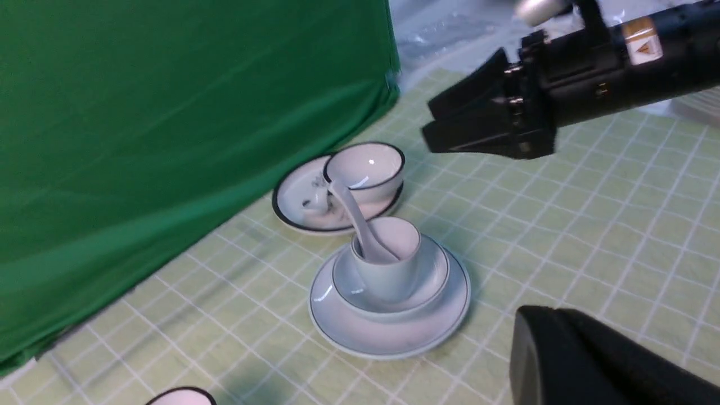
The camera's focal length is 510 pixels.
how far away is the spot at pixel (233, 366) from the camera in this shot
53.6 cm
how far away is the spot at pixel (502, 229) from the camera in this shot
64.6 cm
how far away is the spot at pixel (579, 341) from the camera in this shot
9.8 cm
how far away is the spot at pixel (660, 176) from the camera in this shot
68.4 cm
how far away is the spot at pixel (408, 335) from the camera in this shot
52.6 cm
